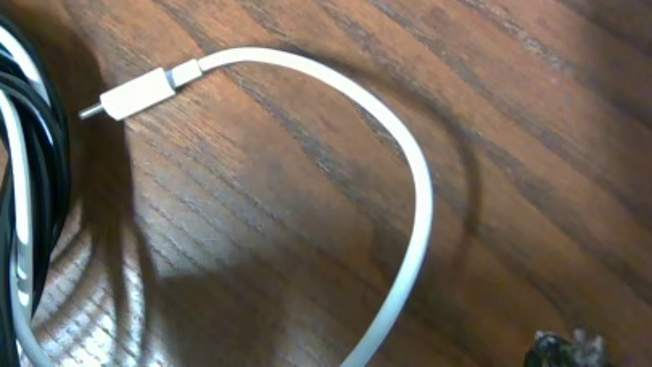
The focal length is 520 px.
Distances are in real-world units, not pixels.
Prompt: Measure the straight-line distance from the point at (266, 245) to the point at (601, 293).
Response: 7.2 centimeters

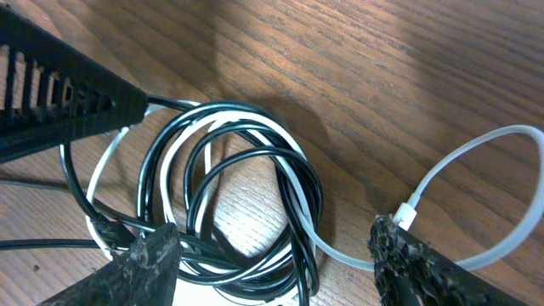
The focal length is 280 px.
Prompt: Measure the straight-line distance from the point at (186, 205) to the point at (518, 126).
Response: 18.6 centimeters

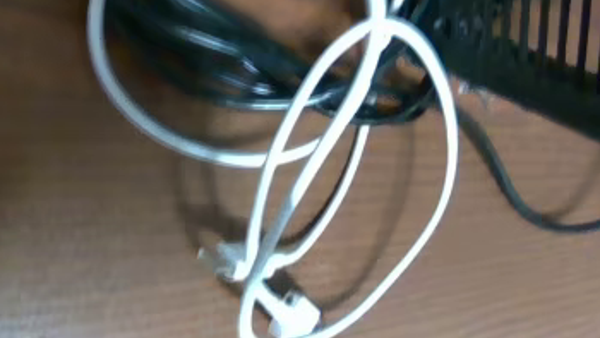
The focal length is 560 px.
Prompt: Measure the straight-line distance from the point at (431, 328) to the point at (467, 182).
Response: 5.9 centimeters

